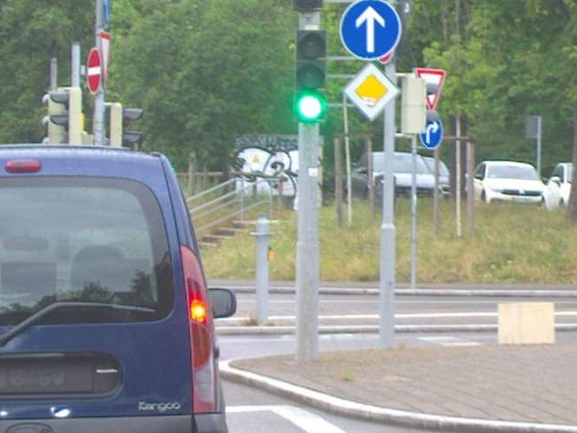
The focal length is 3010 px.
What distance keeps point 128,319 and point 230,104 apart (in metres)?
55.3

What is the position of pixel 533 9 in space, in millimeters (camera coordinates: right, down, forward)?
(4887, -4105, 60132)

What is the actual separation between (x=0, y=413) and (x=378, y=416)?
36.2 ft

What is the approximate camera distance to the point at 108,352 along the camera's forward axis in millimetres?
11534

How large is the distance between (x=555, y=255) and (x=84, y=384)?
41.9 meters

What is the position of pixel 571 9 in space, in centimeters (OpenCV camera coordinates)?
(564, -410, 6003)

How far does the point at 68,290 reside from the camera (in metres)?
11.5

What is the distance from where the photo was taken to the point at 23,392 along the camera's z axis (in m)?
11.5

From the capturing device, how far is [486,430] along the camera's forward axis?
2091 cm

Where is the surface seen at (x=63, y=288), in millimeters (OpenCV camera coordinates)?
(-882, 280, 11801)

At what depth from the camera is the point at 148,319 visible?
11551 millimetres

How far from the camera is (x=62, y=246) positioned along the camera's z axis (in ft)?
38.9

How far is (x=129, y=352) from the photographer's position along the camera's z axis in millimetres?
11551

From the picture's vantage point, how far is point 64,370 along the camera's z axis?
11.4m

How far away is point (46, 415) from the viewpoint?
37.6 feet
